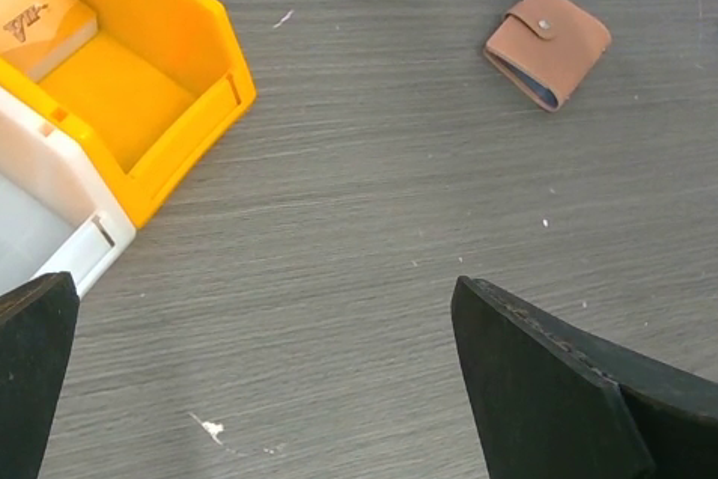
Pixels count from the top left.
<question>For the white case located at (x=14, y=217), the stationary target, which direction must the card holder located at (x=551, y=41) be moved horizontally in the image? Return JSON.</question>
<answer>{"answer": "left"}</answer>
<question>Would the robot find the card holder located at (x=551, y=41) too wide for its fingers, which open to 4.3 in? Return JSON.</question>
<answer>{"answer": false}</answer>
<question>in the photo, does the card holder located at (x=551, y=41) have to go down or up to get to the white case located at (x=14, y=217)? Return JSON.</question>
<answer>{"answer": "down"}</answer>
